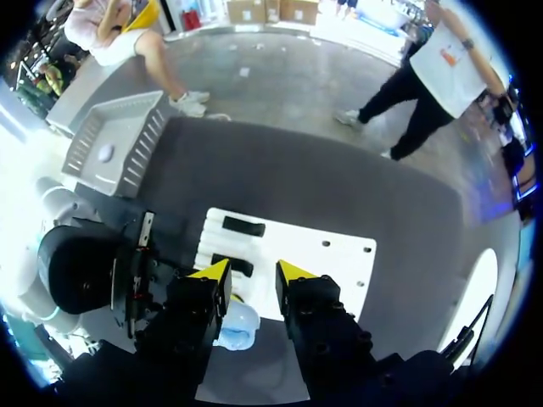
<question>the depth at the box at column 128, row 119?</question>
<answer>roughly 0.371 m</answer>
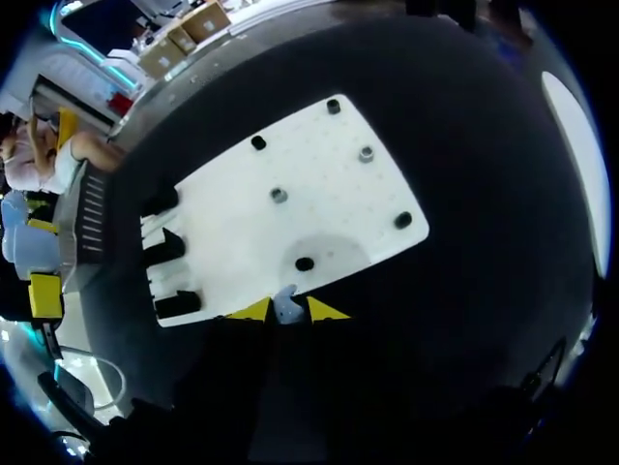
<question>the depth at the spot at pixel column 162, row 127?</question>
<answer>roughly 0.266 m</answer>
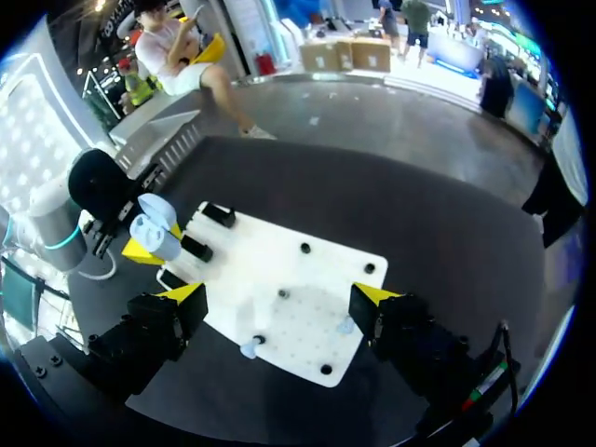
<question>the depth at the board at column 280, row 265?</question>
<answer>roughly 0.231 m</answer>
